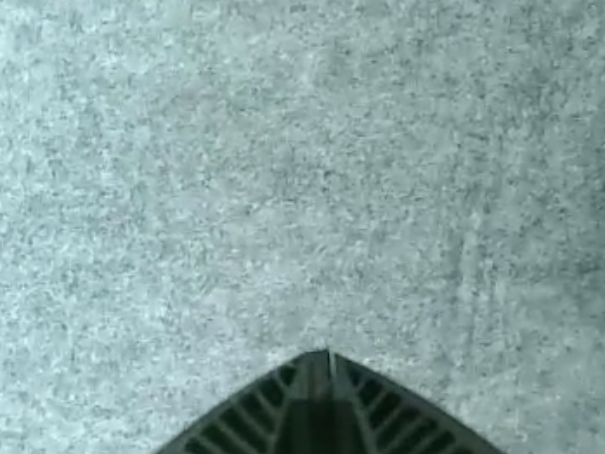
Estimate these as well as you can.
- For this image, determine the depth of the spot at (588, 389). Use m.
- Approx. 0.243 m.
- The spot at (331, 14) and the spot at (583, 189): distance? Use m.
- Approx. 0.111 m.
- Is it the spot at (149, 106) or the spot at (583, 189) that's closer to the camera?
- The spot at (583, 189).
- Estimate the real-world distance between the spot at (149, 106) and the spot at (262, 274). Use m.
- Approx. 0.080 m.
